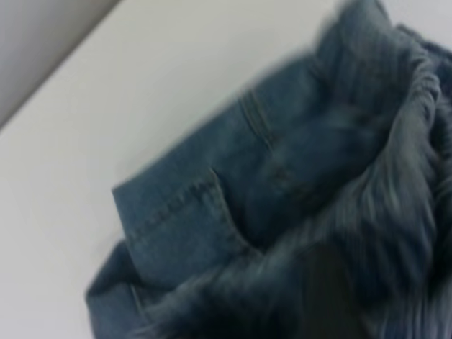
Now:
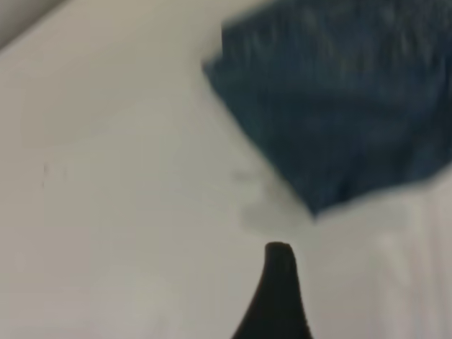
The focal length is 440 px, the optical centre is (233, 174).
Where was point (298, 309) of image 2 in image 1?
on the gripper
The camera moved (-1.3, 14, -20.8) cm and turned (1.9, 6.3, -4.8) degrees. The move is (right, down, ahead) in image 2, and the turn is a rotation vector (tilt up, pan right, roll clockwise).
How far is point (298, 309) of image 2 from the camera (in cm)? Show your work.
Match in image 1: it moves with the camera, so can't triangulate
Estimated depth ≈ 9.2 cm
